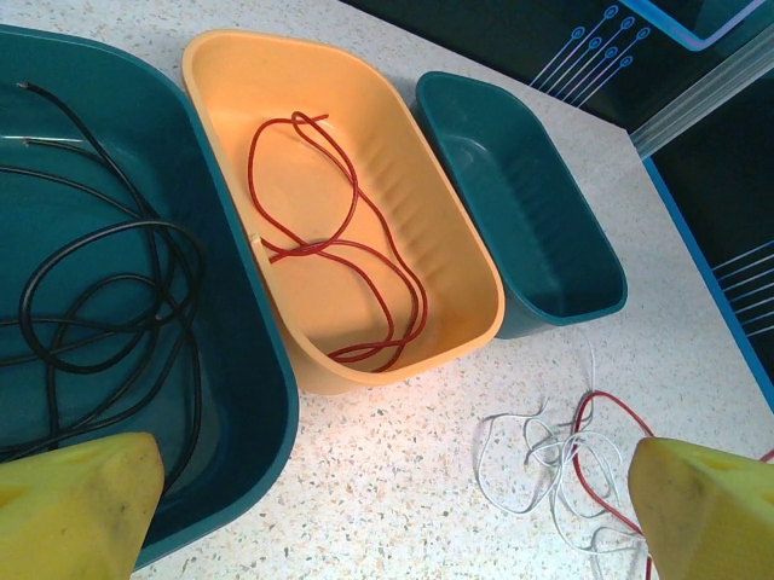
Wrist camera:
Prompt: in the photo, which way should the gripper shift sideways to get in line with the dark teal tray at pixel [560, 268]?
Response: Right.

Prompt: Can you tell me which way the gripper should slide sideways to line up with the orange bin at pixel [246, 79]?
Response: Left.

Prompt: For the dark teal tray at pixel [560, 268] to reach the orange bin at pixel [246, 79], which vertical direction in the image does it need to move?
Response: Up.

